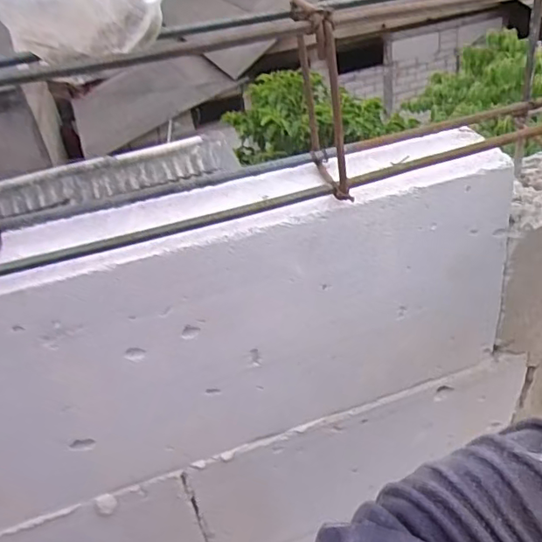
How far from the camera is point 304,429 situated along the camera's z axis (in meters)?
0.481

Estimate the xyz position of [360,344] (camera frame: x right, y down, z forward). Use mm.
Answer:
(71, 58, 447)

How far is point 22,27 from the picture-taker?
0.298 meters

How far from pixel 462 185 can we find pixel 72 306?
0.267 m

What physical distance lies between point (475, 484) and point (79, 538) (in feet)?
1.116

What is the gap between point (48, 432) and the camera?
1.339ft

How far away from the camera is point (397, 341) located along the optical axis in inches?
17.93

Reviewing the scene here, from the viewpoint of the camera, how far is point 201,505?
0.502 m

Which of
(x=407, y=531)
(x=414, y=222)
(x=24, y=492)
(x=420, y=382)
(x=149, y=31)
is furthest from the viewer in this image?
(x=420, y=382)

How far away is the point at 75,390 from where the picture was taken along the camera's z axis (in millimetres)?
393

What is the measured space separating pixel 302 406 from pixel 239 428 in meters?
0.053

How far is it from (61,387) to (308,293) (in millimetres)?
174

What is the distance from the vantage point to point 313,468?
520 mm

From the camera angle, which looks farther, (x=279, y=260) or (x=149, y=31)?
(x=279, y=260)

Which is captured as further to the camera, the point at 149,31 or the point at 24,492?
the point at 24,492

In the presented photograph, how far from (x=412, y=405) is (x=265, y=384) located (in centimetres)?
15.2

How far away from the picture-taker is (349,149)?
42.3cm

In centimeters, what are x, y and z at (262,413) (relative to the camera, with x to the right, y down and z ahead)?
(-0.6, 11.2, 45.8)

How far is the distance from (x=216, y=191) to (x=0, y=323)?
0.160 meters

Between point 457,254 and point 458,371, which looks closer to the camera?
point 457,254

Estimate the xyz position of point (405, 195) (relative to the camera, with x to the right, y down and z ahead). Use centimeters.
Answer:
(9.2, -5.2, 37.8)

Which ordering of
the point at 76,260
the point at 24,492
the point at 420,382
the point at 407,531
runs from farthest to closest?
the point at 420,382
the point at 24,492
the point at 76,260
the point at 407,531

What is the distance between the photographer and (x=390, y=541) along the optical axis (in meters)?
0.253
